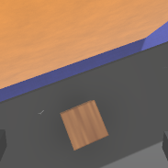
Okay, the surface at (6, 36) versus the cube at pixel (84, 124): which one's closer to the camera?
Going with the cube at pixel (84, 124).

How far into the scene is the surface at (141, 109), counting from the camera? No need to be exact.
I'd say 230 mm.

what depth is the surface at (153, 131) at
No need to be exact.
The depth is 230 mm.

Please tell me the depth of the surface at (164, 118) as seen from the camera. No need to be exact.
Maybe 232 mm.

